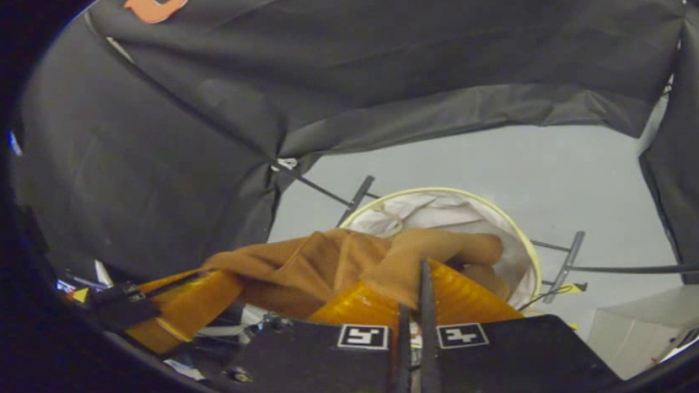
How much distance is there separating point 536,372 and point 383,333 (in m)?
0.05

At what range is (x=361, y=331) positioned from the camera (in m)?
0.08

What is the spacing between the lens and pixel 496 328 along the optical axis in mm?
70

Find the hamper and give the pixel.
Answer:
(518, 235)

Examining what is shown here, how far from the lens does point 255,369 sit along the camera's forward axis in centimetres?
6.1

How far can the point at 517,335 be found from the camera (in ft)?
0.21

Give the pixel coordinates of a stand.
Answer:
[572,252]

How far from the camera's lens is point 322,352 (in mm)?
71

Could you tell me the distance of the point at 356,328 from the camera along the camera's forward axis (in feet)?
0.27

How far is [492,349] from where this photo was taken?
6.1cm

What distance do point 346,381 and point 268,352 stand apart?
27 millimetres

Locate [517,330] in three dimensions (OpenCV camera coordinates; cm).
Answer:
(5.1, 5.0, 6.7)

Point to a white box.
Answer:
[653, 336]

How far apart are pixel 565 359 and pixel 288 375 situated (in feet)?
0.26

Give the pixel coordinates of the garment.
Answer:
(341, 256)

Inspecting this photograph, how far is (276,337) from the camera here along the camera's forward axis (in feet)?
0.26

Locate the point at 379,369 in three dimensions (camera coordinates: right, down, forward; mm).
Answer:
(6, 54, 62)

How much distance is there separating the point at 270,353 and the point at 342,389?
0.03m
